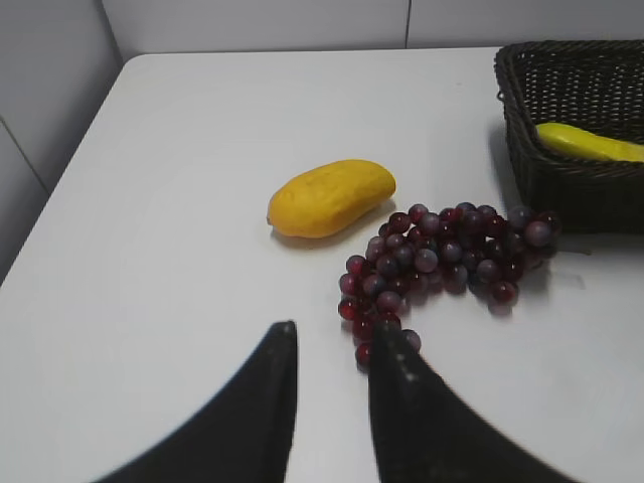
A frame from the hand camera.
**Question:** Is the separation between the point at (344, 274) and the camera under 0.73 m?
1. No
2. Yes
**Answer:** 2.

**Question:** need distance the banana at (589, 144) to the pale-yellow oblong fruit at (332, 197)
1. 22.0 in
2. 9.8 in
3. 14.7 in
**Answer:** 2.

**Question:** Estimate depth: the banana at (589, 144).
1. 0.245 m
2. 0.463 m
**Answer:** 2.

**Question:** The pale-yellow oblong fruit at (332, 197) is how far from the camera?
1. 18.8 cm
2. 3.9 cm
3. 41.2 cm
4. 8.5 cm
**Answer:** 3.

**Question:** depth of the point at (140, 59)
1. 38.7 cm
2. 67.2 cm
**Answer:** 2.

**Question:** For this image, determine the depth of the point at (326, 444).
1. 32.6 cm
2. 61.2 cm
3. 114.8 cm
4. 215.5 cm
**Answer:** 1.

